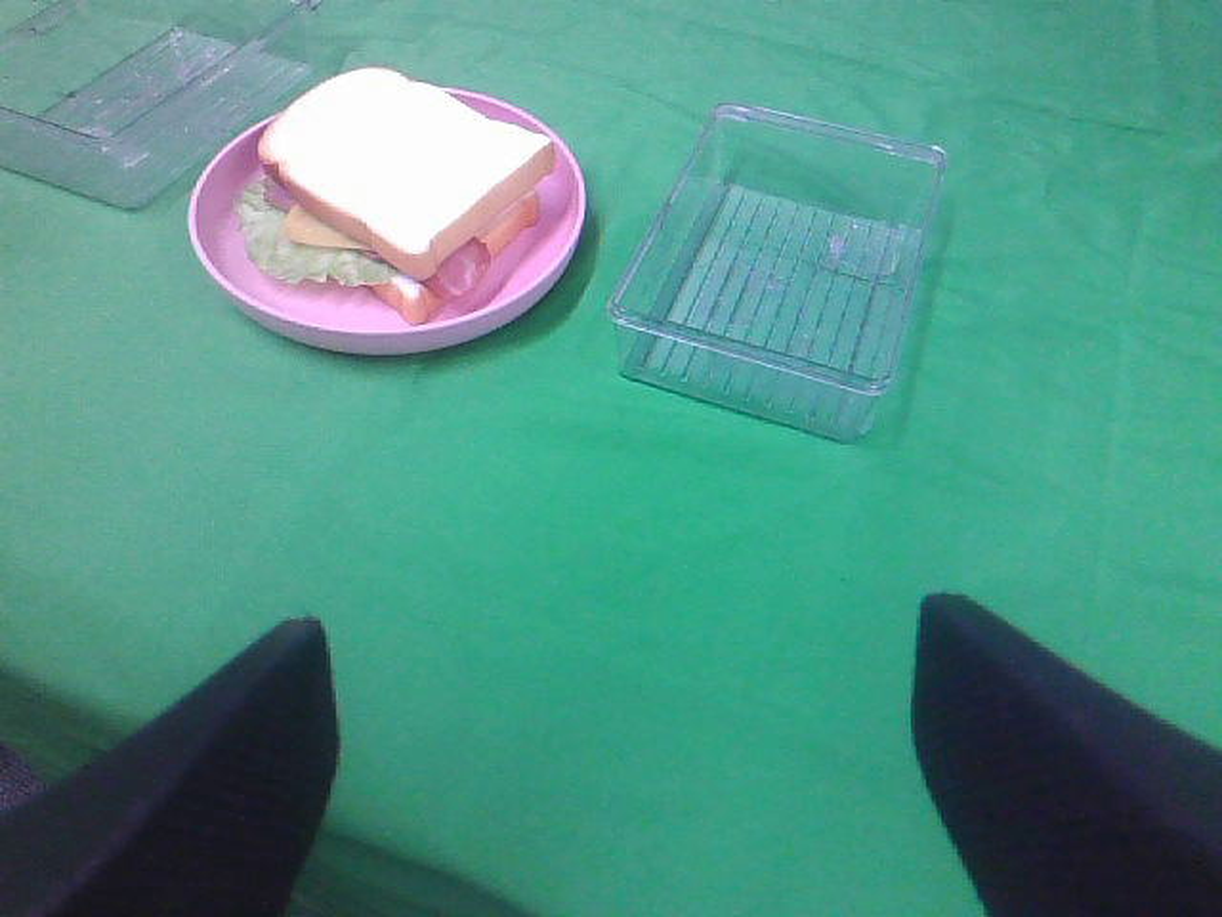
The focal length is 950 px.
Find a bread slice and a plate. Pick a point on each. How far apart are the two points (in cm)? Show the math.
Bread slice: pixel (401, 167), depth ≈ 48.7 cm
Plate: pixel (329, 316), depth ≈ 47.9 cm
Offset in the image plane ≈ 8.4 cm
Depth offset = 48.7 − 47.9 = 0.8 cm
Total distance = √(offset in the image plane² + depth offset²) = √(8.4² + 0.8²) = 8.4 cm
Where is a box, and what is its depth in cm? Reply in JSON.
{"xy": [760, 300], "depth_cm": 50.9}
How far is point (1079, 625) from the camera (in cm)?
39.2
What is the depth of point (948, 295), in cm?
51.7
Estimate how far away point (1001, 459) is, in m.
0.447
